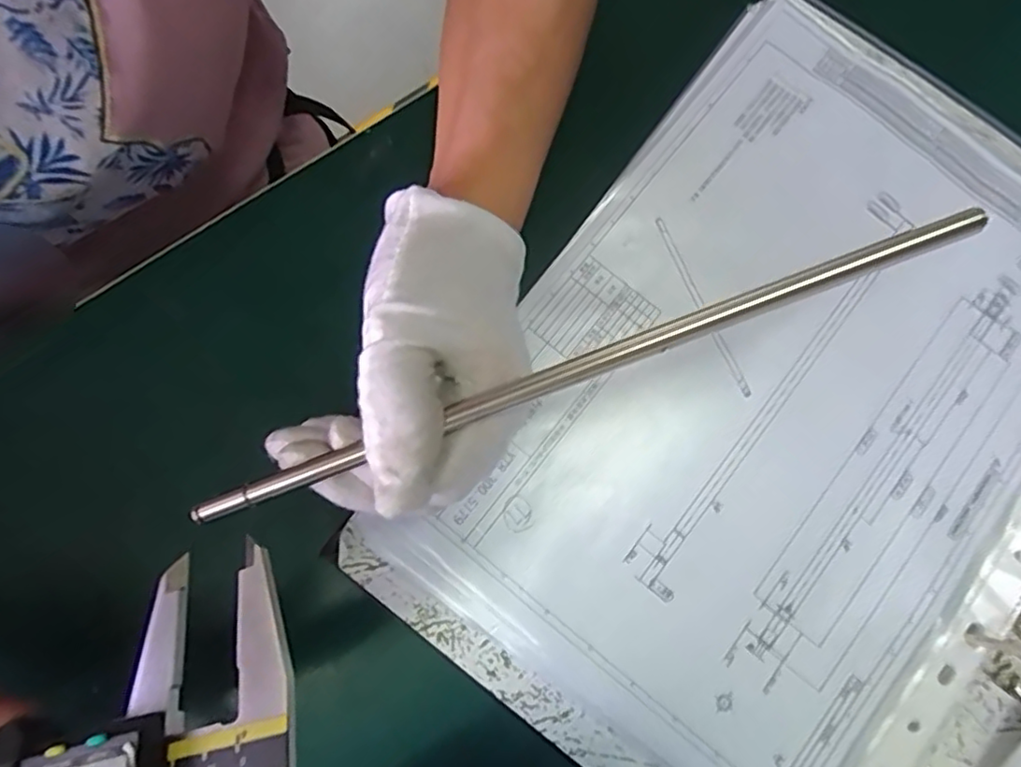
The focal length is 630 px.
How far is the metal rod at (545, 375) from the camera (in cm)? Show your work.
Edges: (193, 514), (987, 211)
Actual size: about 25.8 cm
Apparent size = sqrt((987 - 193)^2 + (514 - 211)^2) = 850 px
Depth = focal length * actual size / apparent size = 630 * 25.8 / 850 = 19.1 cm
